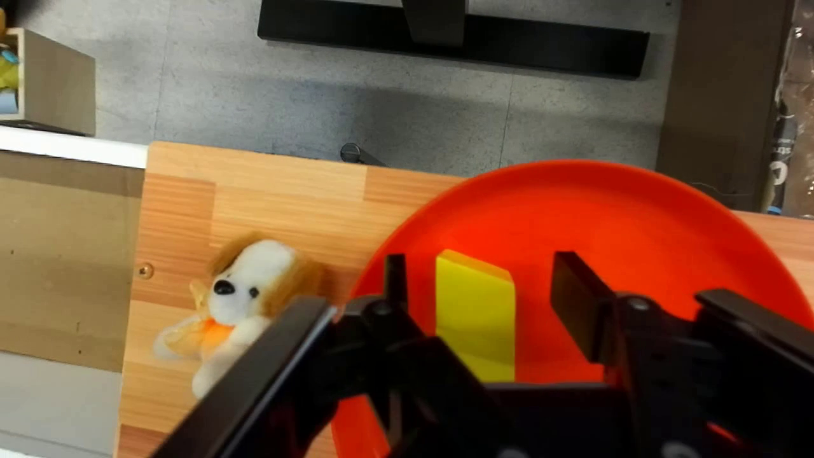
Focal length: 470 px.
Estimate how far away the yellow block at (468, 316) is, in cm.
17.8
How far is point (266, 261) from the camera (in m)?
0.190
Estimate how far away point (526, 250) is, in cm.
19.4
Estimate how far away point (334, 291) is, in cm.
21.3
